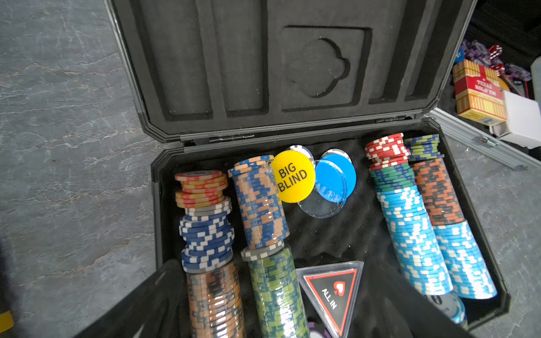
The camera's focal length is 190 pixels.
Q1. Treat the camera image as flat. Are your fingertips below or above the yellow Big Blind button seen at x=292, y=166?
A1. below

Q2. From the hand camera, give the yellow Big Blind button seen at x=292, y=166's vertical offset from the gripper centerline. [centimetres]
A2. up: 0.7

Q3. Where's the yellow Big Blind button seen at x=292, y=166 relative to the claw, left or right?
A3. right

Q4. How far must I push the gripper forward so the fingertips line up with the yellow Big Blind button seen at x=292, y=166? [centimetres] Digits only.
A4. 9.6

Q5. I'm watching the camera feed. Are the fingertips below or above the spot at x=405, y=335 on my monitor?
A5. above

